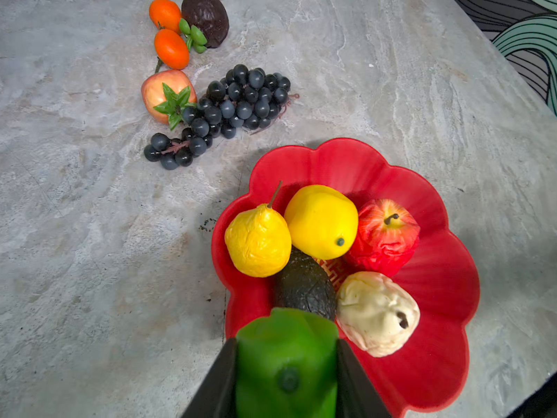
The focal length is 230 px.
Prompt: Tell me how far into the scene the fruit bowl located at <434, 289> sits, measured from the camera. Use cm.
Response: About 24.0 cm

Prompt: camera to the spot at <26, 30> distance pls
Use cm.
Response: About 32.0 cm

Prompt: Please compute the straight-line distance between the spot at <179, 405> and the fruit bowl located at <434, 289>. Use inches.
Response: About 10.4 in

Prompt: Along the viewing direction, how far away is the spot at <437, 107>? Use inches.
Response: About 15.2 in

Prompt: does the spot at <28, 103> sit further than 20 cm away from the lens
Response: Yep

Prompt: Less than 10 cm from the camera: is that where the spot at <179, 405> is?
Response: Nope

